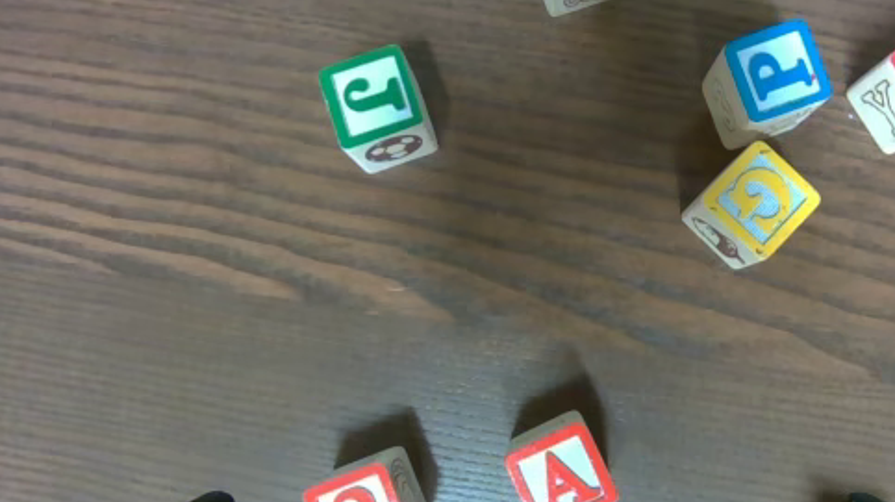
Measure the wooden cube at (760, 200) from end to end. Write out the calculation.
True span ≈ 3.8 cm
Endpoints: (712, 249), (792, 169)
Apparent span = √((792 − 712)² + (249 − 169)²) = 113 px
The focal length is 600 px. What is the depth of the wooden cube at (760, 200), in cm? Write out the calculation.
Depth = focal length × true span ÷ apparent span = 600 × 3.8 ÷ 113 = 20.2 cm
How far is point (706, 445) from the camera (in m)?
0.229
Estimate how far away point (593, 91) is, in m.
0.234
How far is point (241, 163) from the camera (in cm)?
23.6
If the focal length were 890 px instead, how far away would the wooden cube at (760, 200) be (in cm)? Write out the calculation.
Depth = focal length × true span ÷ apparent span = 890 × 3.8 ÷ 113 = 29.9 cm
